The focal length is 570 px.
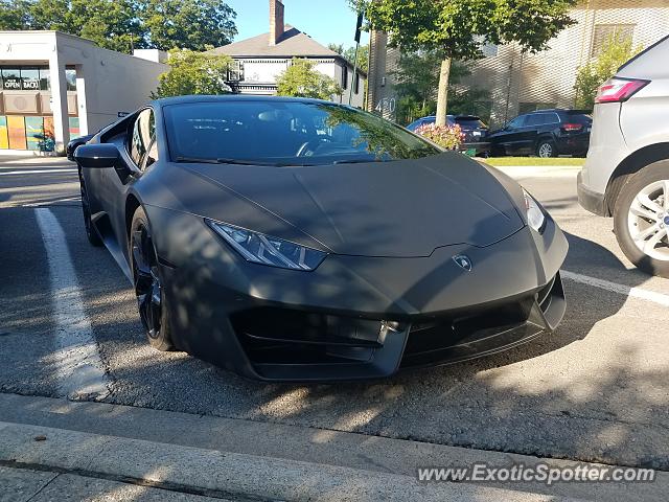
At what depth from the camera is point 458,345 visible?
2.36 m

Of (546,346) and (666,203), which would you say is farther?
(666,203)

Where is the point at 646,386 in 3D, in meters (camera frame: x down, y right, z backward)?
(0.60, 1.39, -2.55)

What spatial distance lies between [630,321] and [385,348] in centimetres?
187

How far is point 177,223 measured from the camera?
255 cm

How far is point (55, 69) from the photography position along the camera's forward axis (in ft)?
82.7

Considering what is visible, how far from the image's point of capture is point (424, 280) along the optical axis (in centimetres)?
228

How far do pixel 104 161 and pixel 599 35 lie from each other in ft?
96.4

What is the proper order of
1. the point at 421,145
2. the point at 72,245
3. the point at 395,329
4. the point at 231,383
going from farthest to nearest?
1. the point at 72,245
2. the point at 421,145
3. the point at 231,383
4. the point at 395,329

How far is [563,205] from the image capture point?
7.34 m

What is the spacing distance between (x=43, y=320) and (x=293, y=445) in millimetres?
2096

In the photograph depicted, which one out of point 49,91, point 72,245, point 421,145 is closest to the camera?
point 421,145

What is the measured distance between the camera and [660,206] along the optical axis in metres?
4.05

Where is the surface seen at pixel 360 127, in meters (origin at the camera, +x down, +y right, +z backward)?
(-0.81, 0.17, -3.78)

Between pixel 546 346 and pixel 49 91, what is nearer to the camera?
pixel 546 346

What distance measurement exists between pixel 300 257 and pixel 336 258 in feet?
0.47

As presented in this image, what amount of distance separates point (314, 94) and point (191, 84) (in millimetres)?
6841

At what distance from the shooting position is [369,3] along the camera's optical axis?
1727 cm

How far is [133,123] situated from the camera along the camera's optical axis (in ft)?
14.1

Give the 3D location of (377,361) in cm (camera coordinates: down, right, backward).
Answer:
(42, 17, -221)

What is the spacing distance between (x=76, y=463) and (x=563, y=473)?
168 centimetres

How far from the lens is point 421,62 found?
1069 inches

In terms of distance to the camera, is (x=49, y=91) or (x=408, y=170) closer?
(x=408, y=170)
